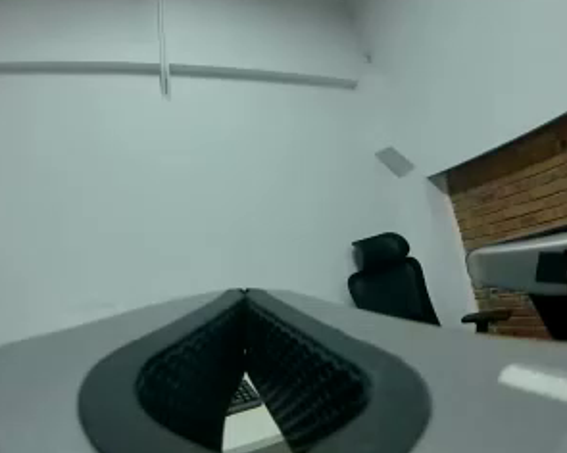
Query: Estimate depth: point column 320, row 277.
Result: 147.8 centimeters.
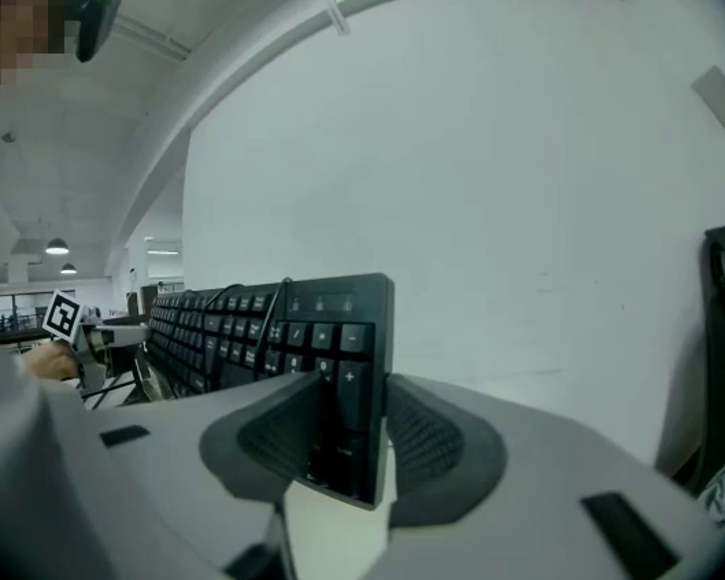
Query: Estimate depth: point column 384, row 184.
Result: 47.0 centimeters.
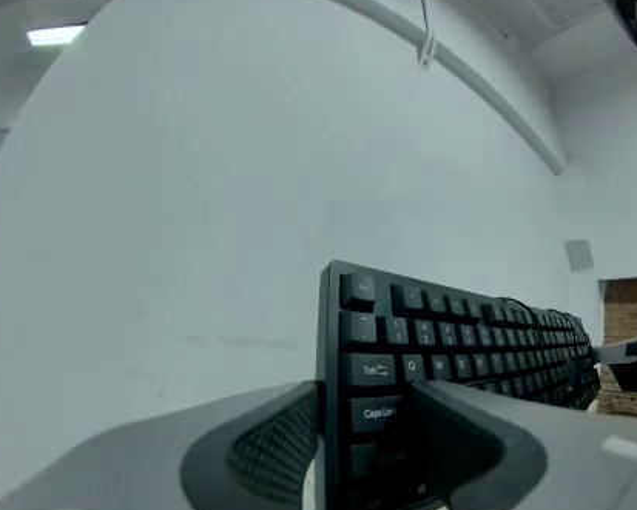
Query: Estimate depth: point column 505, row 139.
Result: 82.9 centimeters.
